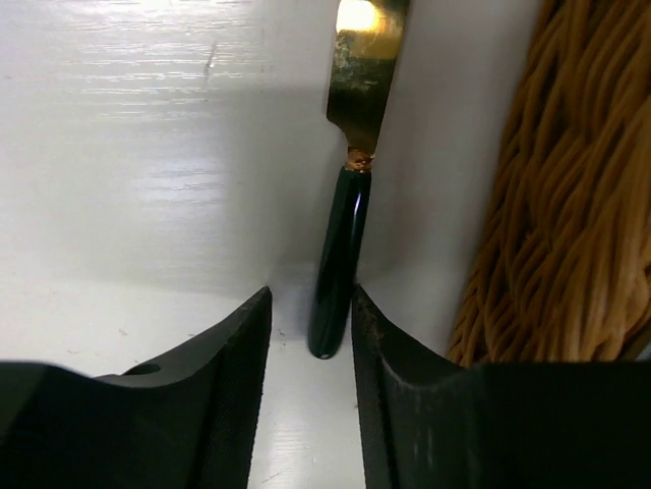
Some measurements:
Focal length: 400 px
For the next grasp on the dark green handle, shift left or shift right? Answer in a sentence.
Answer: Horizontally, the dark green handle is offset from the gripper to the right.
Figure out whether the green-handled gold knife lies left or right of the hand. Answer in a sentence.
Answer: In the photo, the green-handled gold knife is found to the right of the gripper.
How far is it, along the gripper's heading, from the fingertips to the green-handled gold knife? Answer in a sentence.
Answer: The approach depth from the fingertips to the green-handled gold knife is about 2.0 centimeters.
